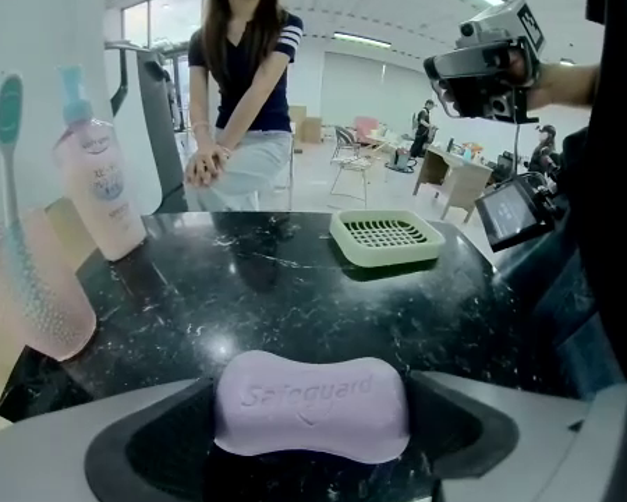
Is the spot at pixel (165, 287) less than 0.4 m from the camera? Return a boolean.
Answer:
true
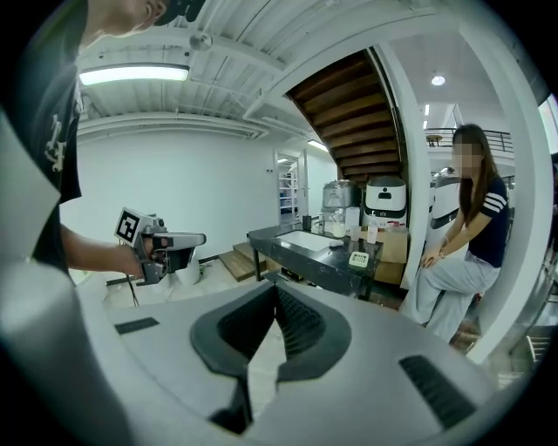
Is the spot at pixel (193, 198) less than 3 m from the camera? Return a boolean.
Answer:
true
